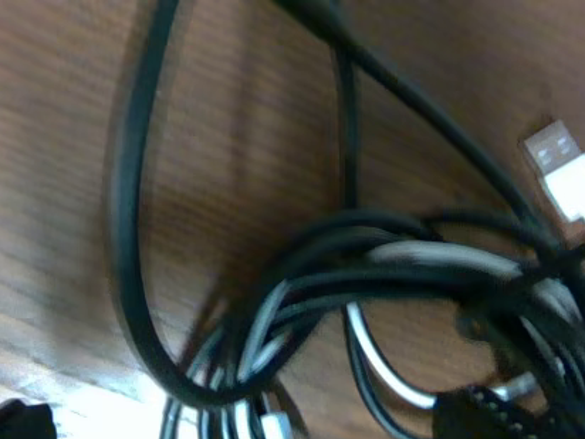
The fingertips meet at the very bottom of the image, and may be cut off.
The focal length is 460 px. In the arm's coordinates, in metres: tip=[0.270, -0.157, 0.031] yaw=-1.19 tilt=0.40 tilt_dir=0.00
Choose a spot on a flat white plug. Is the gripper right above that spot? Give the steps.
Flat white plug: at (565, 168)
Where the gripper would land: (222, 373)
Offset right in the image: about 0.108 m
Offset up in the image: about 0.058 m
Image right, in the arm's axes = (cos(yaw), sin(yaw)) = (cos(-1.19), sin(-1.19)) = (0.372, -0.928)
Image up, in the arm's axes = (-sin(yaw), cos(yaw)) = (0.928, 0.372)
Move = offset right * image right + offset up * image up = 0.108 * (0.372, -0.928) + 0.058 * (0.928, 0.372) = (0.094, -0.079) m
New position = tip + move = (0.270, -0.157) + (0.094, -0.079) = (0.364, -0.236) m
Distance to move = sqrt(0.094^2 + (-0.079)^2) = 0.123 m
Lined up (within 0.02 m)? 0.123 >= 0.02, so no
